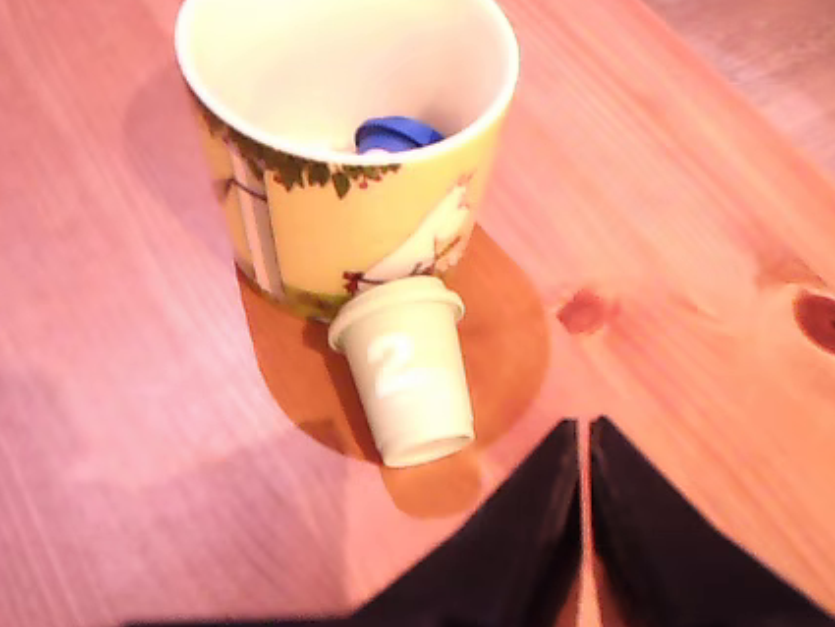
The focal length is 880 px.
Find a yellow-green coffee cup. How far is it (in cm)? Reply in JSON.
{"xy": [348, 122], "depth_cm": 28.0}
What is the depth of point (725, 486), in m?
0.249
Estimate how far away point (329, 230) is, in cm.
21.5
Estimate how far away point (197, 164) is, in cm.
28.5
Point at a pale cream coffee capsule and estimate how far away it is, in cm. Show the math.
Position in the image: (405, 368)
Edge pixels: (379, 285), (454, 452)
Apparent size = sqrt((454 - 379)^2 + (452 - 285)^2) = 183 px
Physical size ≈ 4.7 cm
Distance from the camera = focal length * physical size / apparent size = 880 * 4.7 / 183 = 22.6 cm
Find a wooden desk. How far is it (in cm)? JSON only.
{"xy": [735, 260], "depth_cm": 30.0}
